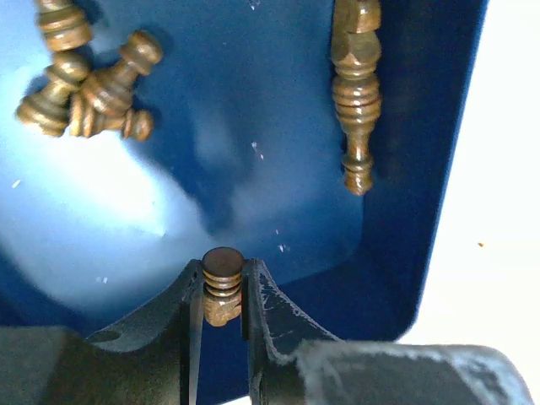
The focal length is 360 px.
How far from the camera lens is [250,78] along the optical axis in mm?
137

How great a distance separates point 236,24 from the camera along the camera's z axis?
0.124m

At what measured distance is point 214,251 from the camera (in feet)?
0.453

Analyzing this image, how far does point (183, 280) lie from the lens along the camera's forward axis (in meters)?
0.113

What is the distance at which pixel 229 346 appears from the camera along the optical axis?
18.6 centimetres

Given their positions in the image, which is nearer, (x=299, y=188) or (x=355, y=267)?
(x=299, y=188)

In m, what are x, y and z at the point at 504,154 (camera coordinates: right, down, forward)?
(0.129, -0.026, 0.208)

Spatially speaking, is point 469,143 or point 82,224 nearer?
point 82,224

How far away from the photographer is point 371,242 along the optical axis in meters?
0.194

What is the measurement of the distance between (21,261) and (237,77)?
0.124 metres

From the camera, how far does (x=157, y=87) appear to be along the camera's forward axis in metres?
0.129

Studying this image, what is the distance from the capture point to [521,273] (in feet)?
0.783

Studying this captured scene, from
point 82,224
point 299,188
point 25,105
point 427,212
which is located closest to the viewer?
point 25,105

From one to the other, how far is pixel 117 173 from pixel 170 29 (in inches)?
2.35

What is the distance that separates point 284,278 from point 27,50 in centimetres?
16.3

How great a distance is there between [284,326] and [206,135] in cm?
8.9

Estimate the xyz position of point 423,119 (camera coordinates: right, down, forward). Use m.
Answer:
(0.048, -0.026, 0.118)
